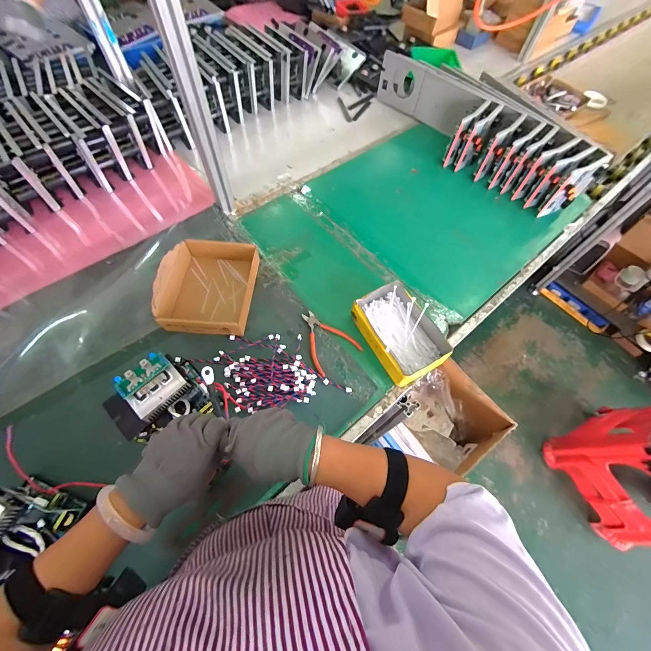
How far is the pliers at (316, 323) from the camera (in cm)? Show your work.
Edge pixels: (302, 314), (362, 351)
Physical size across the line of sight ≈ 15.3 cm
Size in pixels = √((362 − 302)² + (351 − 314)²) = 70 px
Focal length ≈ 310 px
Distance from the camera = focal length × physical size ÷ size in pixels = 310 × 15.3 ÷ 70 = 67.8 cm
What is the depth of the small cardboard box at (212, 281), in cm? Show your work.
Edge pixels: (152, 287), (254, 287)
Physical size across the line of sight ≈ 22.6 cm
Size in pixels = 254 − 152 = 102 px
Distance from the camera = focal length × physical size ÷ size in pixels = 310 × 22.6 ÷ 102 = 68.7 cm
